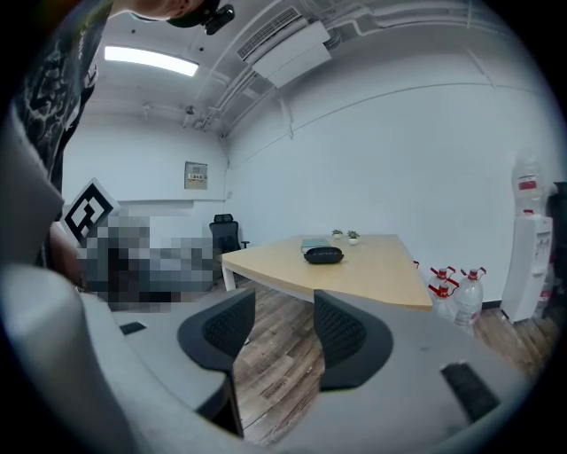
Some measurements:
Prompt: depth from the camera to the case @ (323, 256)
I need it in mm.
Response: roughly 520 mm

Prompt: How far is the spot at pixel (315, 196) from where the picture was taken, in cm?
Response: roughly 146 cm

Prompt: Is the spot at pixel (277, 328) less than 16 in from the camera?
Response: no

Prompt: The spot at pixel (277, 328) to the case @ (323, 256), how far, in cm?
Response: roughly 98 cm

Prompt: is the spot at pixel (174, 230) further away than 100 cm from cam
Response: yes

